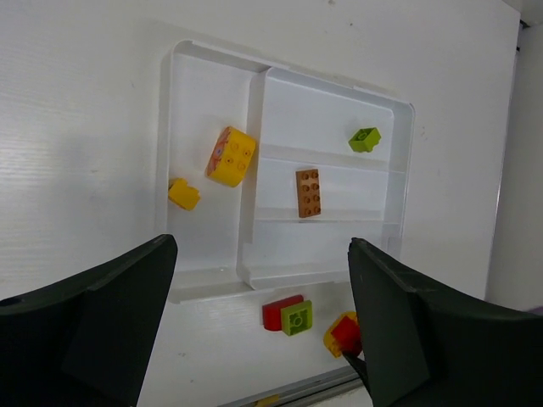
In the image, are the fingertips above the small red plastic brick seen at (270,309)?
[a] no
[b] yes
b
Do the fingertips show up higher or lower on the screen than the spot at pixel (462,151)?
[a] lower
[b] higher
a
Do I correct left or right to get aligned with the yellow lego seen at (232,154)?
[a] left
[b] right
a
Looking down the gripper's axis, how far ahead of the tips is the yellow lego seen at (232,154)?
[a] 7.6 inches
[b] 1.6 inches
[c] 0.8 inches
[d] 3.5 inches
a
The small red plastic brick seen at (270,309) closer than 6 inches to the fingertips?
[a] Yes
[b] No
b
